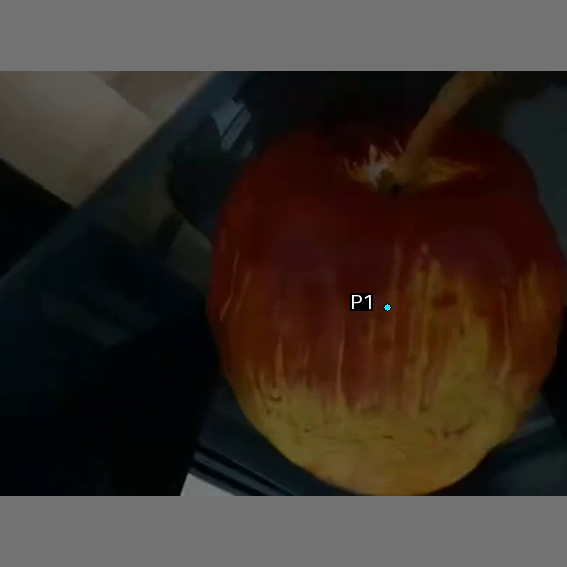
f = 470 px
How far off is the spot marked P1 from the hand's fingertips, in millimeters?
35 millimeters
